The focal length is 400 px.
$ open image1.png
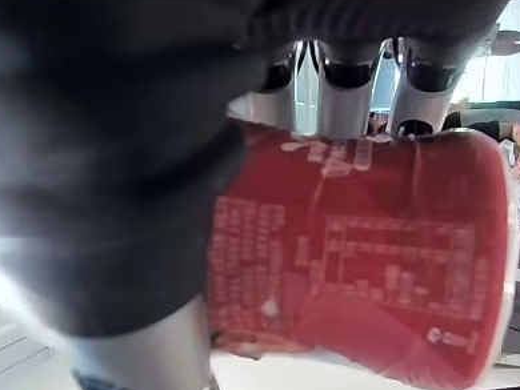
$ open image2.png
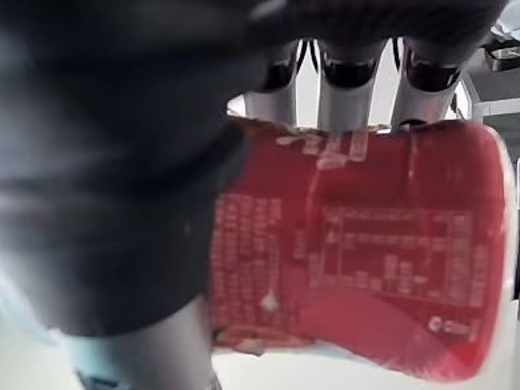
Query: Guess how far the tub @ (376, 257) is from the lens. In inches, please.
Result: 3.5 inches
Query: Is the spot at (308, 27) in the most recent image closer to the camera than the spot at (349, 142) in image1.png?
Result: Yes
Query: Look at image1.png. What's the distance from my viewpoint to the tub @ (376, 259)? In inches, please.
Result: 3.3 inches
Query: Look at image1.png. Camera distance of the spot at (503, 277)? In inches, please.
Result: 3.2 inches
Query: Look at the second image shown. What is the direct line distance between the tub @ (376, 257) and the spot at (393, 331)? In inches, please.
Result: 0.7 inches
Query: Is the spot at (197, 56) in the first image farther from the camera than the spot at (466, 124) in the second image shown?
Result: No
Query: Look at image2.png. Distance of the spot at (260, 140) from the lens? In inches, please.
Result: 4.2 inches
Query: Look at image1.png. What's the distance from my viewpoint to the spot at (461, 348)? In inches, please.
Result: 3.3 inches
